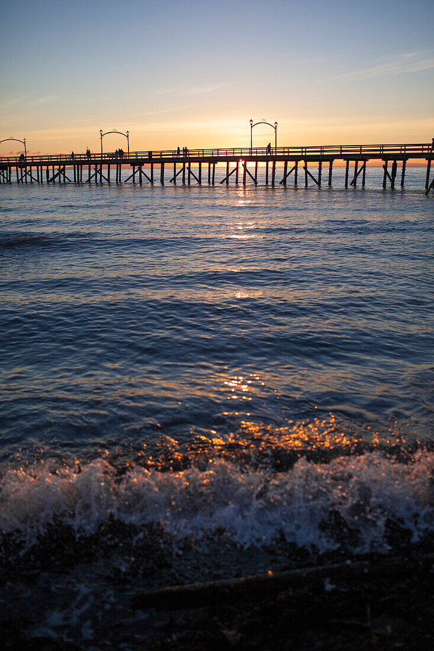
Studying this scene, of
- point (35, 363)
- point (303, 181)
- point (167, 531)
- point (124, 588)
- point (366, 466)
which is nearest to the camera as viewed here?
point (124, 588)

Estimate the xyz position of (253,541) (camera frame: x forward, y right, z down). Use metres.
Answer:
(3.38, 0.27, 1.59)

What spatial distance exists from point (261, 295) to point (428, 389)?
5.36m

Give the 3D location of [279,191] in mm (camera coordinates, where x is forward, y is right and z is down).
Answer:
(46875, 6322, -13638)

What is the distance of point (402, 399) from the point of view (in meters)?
5.61

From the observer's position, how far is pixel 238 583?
9.01 ft

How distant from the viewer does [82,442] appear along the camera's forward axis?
4773 mm

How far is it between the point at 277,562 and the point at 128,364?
423cm

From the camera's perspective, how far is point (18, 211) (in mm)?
29859

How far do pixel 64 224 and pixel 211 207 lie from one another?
11.8 m

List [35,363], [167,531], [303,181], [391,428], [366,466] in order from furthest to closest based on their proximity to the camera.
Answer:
[303,181] > [35,363] > [391,428] > [366,466] > [167,531]

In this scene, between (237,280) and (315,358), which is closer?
(315,358)

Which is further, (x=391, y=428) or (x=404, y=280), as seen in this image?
(x=404, y=280)

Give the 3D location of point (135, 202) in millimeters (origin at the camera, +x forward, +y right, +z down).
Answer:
(35688, -6280, -9512)

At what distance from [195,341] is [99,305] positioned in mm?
3131

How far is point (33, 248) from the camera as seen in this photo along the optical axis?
658 inches

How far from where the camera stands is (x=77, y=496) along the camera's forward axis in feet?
12.5

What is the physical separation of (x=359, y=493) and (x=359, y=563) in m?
0.97

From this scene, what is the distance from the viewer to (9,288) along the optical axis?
1151 centimetres

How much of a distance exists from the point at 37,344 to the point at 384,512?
6087 mm

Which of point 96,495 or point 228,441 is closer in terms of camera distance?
point 96,495

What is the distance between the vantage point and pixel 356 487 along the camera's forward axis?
152 inches

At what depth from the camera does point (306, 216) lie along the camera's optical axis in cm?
2600
